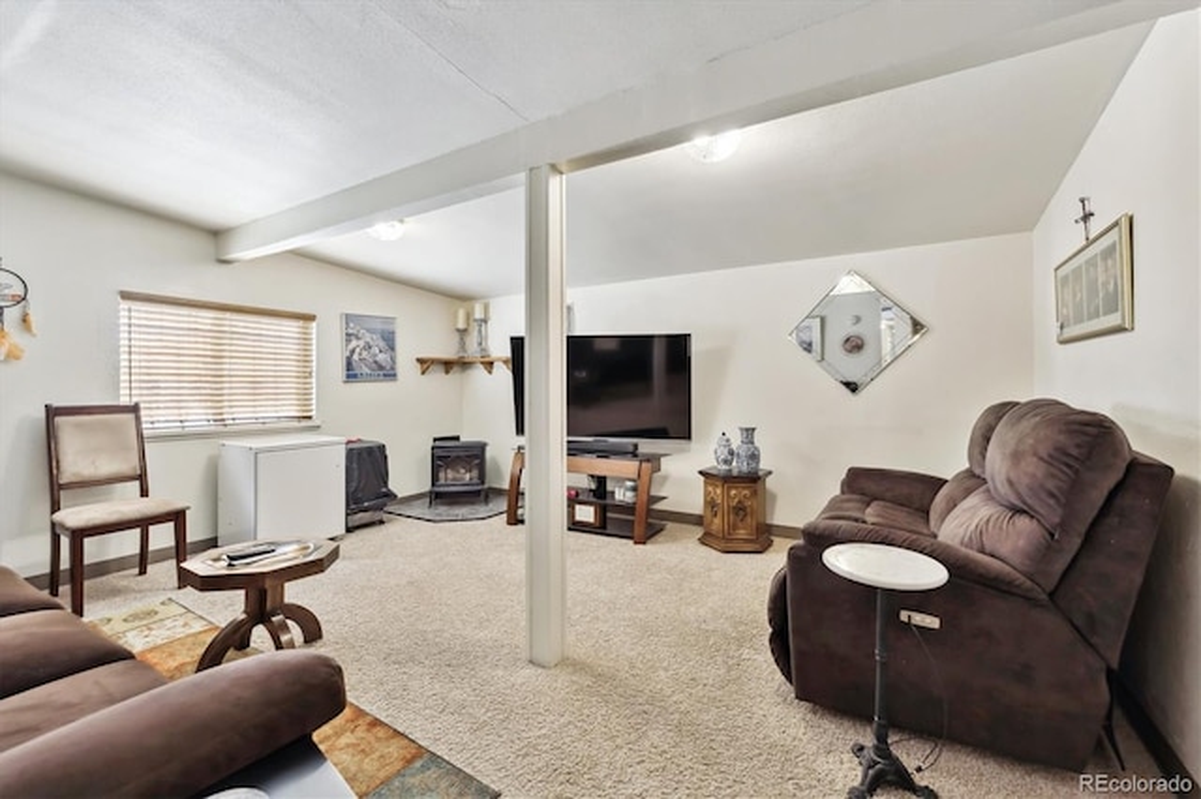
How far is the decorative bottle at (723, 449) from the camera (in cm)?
390.4
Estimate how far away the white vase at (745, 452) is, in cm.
380.9
